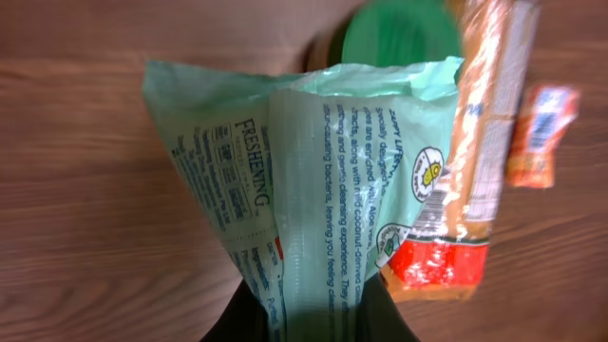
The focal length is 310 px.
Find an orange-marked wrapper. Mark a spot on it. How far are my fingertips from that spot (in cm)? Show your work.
Where the fingertips would meet: pixel (302, 281), depth ≈ 9.5 cm
Orange-marked wrapper: pixel (549, 109), depth ≈ 21.7 cm
Ahead = object depth - fingertip depth = 21.7 - 9.5 = 12.2 cm
Right of the fingertips ≈ 17.5 cm
Down from the fingertips ≈ -7.8 cm
Straight-line distance = √(ahead² + right² + down²) = √(12.2² + 17.5² + (-7.8)²) = 22.7 cm
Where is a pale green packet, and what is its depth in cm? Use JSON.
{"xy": [362, 118], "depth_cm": 6.6}
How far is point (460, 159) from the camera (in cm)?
23.0
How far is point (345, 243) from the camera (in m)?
0.064
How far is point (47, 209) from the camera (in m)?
0.216
